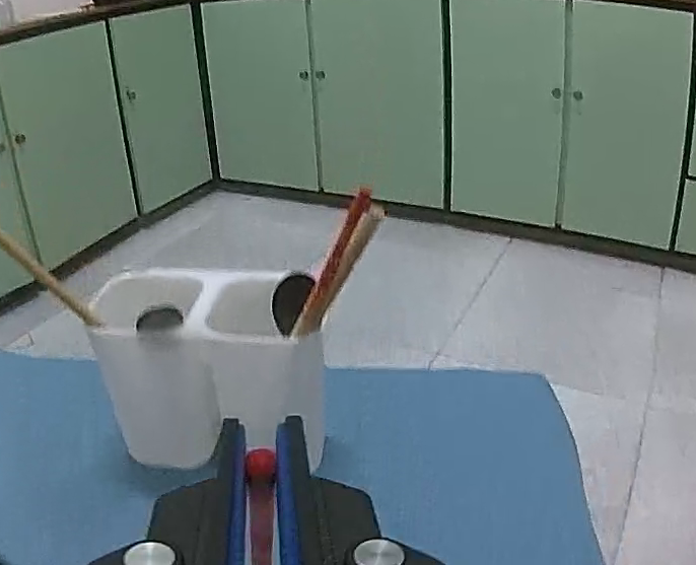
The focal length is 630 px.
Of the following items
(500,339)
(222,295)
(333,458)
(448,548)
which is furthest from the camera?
(500,339)

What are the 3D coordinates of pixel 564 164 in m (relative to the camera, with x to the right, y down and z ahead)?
(0.641, -0.338, 1.735)

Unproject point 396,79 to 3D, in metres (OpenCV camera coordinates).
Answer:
(0.160, -0.623, 1.861)

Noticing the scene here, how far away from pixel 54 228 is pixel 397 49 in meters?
1.17

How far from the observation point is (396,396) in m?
0.49

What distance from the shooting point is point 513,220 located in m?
1.90

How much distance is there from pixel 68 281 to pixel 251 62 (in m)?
0.98

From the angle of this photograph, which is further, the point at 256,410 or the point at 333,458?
the point at 333,458

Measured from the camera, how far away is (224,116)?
2231 millimetres

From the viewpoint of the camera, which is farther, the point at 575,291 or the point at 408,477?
the point at 575,291

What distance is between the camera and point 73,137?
66.71 inches

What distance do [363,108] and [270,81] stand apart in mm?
359

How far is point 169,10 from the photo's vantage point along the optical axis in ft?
6.43

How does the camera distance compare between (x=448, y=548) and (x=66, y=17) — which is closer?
(x=448, y=548)

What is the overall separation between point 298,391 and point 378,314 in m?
1.19

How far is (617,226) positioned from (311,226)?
980mm

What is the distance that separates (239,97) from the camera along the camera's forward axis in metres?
2.16

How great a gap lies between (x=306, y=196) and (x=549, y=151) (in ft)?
2.94

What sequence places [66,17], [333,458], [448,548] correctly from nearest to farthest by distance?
[448,548] → [333,458] → [66,17]

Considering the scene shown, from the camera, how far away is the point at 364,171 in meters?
2.07

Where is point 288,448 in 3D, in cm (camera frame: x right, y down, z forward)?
(-1.1, 3.2, 11.6)

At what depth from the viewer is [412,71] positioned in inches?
71.75

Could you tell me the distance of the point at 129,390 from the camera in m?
0.37
